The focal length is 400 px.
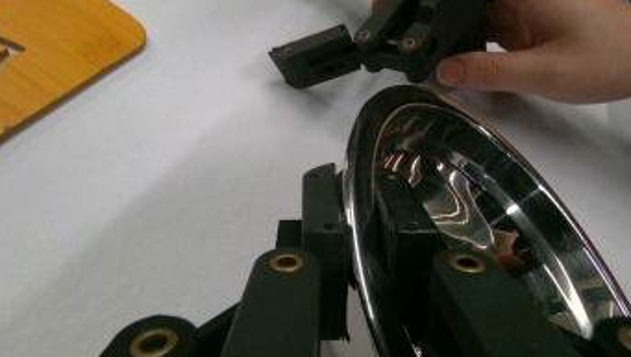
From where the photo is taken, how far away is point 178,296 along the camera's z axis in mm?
135

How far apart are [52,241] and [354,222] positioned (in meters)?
0.104

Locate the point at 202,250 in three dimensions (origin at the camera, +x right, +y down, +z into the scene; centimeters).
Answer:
(-4.1, 2.6, 14.6)

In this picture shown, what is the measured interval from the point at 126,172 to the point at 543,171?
0.238m

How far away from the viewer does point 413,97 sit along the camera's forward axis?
151 mm

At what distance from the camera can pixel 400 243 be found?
3.04 inches

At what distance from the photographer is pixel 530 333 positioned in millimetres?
54

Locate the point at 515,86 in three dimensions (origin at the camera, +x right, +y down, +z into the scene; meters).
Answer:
(0.101, -0.047, 0.201)

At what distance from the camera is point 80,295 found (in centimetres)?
12.5

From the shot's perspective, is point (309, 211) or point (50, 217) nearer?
point (309, 211)

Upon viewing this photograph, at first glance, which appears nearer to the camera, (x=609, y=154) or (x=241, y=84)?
(x=241, y=84)

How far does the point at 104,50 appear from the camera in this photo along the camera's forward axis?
0.170 m

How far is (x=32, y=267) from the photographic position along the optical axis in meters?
0.124

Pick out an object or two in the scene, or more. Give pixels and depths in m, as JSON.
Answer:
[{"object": "bowl", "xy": [489, 196], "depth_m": 0.174}]

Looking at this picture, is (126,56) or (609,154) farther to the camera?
(609,154)

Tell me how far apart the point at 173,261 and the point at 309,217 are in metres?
0.077

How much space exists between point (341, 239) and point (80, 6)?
0.562 ft

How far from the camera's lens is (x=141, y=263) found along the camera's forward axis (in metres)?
0.136
